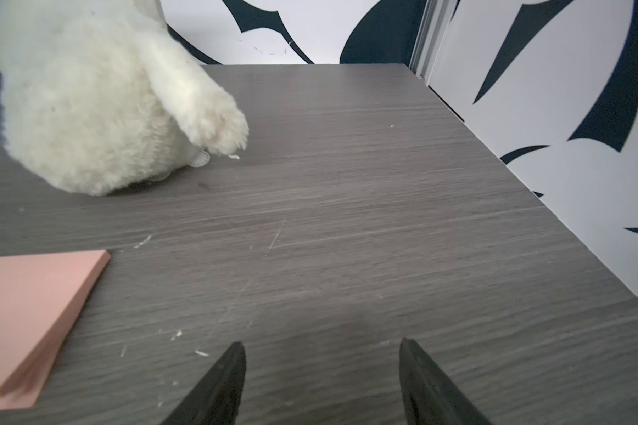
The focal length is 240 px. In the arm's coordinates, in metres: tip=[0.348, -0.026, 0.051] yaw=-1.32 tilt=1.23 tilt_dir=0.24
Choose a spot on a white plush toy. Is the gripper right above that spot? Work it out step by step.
White plush toy: pixel (91, 109)
Spot straight below the gripper: (327, 377)
Offset right in the image ≈ -0.133 m
Offset up in the image ≈ 0.099 m
Image right, in the arm's axes = (cos(yaw), sin(yaw)) = (cos(-1.32), sin(-1.32)) = (0.248, -0.969)
Image up, in the arm's axes = (-sin(yaw), cos(yaw)) = (0.969, 0.248)
Move = offset right × image right + offset up × image up = -0.133 × (0.248, -0.969) + 0.099 × (0.969, 0.248) = (0.063, 0.153) m
Goal = tip + move = (0.348, -0.026) + (0.063, 0.153) = (0.411, 0.127) m
Length of the move = √(0.063² + 0.153²) = 0.165 m
Lined up (within 0.02 m)? 0.165 ≥ 0.02, so no
